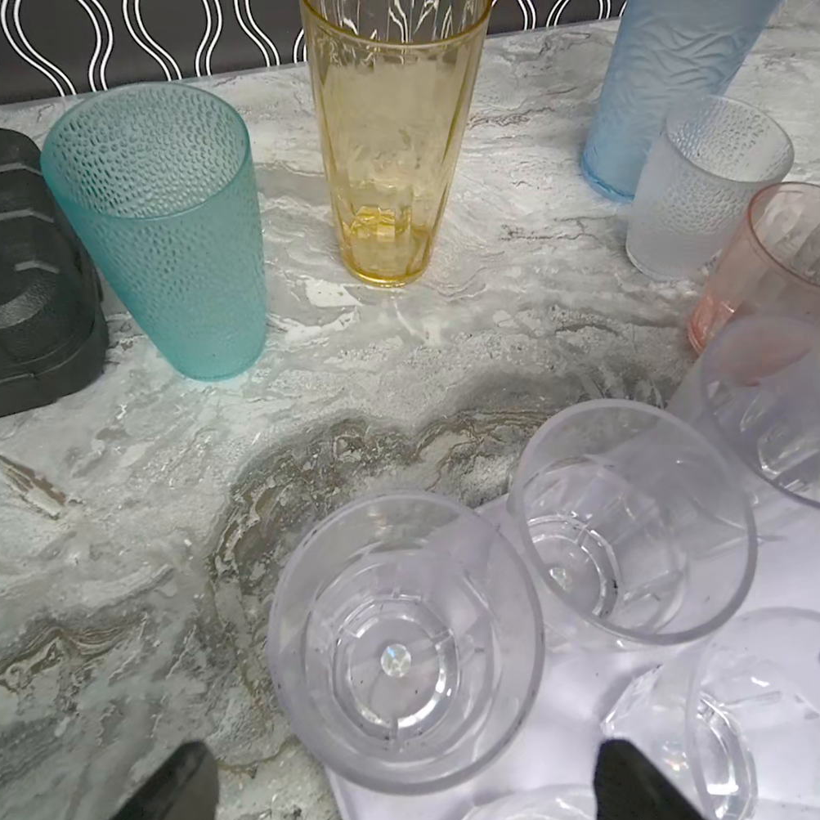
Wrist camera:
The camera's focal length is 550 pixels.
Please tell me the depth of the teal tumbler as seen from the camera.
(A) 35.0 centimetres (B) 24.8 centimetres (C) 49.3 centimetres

B

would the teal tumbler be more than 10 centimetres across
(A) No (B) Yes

A

